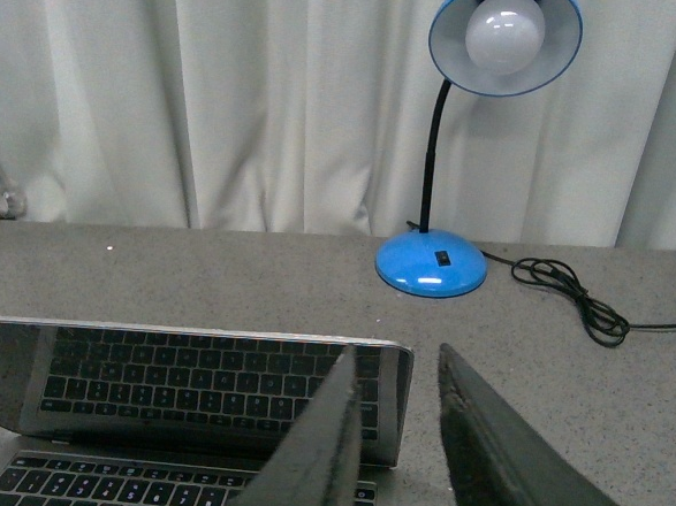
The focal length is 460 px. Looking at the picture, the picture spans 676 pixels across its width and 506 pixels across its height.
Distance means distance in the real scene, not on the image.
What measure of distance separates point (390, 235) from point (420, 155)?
127 mm

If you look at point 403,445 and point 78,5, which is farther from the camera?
point 78,5

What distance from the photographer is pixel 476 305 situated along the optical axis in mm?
524

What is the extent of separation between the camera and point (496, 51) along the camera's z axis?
0.355 metres

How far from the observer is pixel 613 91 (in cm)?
53.7

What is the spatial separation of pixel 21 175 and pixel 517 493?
34.55 inches

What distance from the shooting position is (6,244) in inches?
26.64

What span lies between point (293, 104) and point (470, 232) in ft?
0.995

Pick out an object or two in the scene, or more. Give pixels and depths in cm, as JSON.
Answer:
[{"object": "blue desk lamp", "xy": [441, 259], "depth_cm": 54.9}]

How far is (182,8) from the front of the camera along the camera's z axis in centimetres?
52.6

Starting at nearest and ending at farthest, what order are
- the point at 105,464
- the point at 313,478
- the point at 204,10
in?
1. the point at 313,478
2. the point at 105,464
3. the point at 204,10

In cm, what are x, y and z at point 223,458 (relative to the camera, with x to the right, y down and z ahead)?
(-8.9, 16.1, 35.9)

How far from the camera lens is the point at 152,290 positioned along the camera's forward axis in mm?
564

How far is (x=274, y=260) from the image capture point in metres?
0.619

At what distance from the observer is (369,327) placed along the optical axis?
497 mm

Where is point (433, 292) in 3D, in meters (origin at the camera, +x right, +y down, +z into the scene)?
(0.112, 0.047, 0.535)

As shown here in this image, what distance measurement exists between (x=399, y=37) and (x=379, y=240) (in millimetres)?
267

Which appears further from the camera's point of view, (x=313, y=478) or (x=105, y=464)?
(x=105, y=464)
